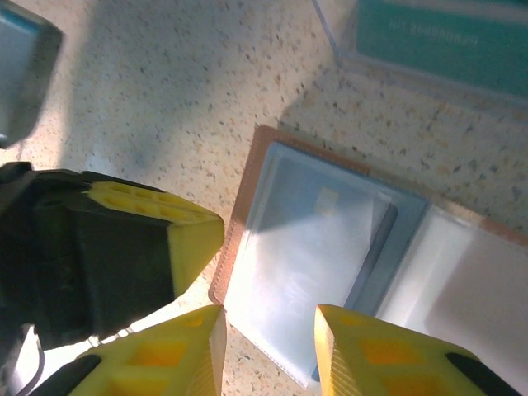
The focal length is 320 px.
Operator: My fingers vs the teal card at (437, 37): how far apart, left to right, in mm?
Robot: right: 51 mm
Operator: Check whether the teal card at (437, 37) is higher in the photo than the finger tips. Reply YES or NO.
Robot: YES
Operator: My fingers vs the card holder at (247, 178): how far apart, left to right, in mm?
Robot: left: 11 mm
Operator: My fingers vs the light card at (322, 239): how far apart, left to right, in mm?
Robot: right: 21 mm
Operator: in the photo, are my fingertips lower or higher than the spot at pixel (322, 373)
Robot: higher
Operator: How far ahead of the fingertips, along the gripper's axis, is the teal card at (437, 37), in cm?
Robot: 4.1 cm
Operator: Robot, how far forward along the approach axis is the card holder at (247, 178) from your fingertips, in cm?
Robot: 8.5 cm
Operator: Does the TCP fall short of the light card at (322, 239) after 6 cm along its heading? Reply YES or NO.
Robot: NO
